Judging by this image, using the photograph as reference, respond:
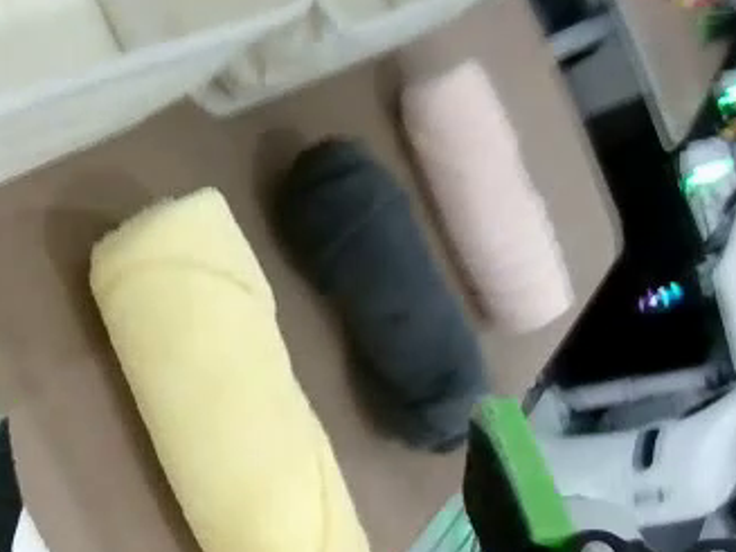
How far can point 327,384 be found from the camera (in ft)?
1.693

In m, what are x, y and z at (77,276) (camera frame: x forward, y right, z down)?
(0.390, -0.145, 0.001)

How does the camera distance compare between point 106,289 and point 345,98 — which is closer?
point 106,289

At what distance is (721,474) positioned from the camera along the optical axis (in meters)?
0.802

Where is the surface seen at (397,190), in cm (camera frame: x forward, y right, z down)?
(48.8, 1.8, -5.1)

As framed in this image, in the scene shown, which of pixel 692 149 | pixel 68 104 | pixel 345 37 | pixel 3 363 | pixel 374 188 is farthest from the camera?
pixel 692 149

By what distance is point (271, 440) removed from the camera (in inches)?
14.90

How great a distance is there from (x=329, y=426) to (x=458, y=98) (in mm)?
263

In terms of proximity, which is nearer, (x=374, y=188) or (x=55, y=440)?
(x=55, y=440)

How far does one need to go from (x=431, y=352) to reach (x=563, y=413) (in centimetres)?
62.0

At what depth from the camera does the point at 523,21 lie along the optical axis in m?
0.905

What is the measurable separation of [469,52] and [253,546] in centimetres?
54.8

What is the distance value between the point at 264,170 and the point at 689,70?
75.28 inches

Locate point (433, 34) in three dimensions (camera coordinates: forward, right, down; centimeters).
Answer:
(72.6, 6.4, -21.9)

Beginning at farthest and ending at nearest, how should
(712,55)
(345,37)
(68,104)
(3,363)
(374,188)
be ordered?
(712,55) > (374,188) > (345,37) > (3,363) > (68,104)

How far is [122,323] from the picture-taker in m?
0.362

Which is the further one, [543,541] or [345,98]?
[345,98]

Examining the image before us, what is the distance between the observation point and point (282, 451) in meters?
0.381

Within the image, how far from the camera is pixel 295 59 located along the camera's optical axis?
44.9 cm

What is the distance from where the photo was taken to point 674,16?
2.114m

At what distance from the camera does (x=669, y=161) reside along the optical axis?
5.893ft

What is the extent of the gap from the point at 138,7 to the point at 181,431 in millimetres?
230

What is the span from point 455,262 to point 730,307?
1468 mm
